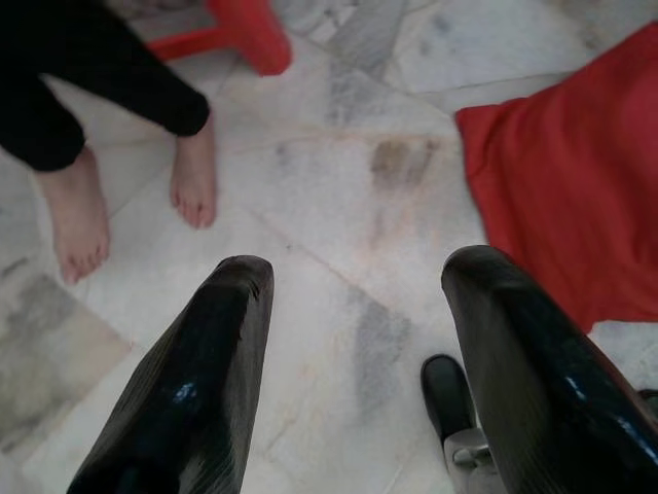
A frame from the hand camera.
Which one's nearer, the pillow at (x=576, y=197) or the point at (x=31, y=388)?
pillow at (x=576, y=197)
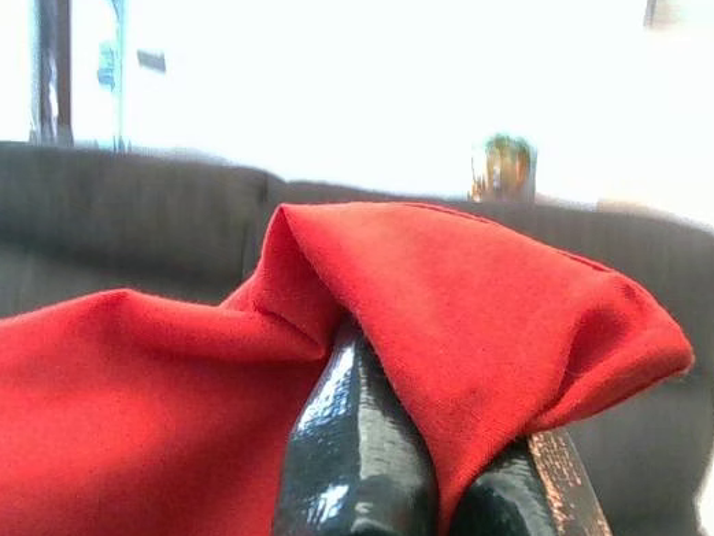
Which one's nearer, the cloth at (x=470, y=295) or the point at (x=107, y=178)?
cloth at (x=470, y=295)
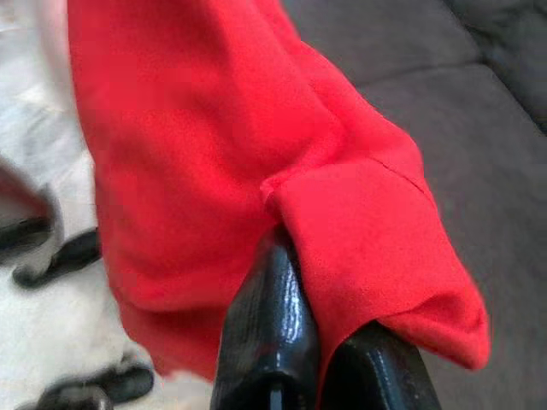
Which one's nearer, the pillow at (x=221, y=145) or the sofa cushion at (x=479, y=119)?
pillow
